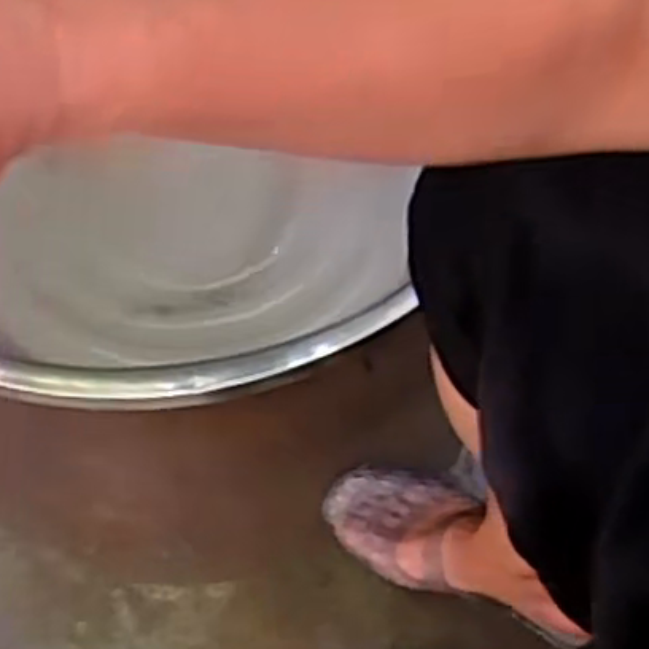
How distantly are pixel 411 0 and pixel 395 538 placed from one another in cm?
58.1

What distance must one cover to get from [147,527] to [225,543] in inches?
2.77

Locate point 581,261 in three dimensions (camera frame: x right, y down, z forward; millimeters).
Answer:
(104, -25, 430)

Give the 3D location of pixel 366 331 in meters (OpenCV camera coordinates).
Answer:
(0.029, 0.005, 0.743)

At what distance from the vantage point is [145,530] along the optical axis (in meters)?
0.938

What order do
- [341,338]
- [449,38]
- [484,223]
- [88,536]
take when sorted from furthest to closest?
[88,536], [341,338], [484,223], [449,38]

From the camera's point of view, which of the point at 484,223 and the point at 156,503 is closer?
the point at 484,223

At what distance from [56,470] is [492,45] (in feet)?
2.306

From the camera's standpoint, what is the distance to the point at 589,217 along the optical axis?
0.426 metres

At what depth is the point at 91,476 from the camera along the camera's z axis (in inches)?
36.79

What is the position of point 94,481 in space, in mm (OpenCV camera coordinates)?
(-202, 137, 935)

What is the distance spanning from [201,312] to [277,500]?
0.599 ft

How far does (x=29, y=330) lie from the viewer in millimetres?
928

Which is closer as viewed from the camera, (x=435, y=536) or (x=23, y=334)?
(x=435, y=536)

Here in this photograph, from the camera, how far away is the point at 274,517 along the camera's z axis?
3.146 feet

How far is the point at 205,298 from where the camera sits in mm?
959

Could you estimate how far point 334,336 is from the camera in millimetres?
750

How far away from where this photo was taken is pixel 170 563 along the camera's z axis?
3.069 feet

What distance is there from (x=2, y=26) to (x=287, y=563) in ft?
2.492

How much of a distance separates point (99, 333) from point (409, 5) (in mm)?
671

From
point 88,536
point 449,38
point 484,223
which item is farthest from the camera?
point 88,536

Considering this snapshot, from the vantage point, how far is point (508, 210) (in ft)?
1.398

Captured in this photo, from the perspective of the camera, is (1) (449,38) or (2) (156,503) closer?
(1) (449,38)
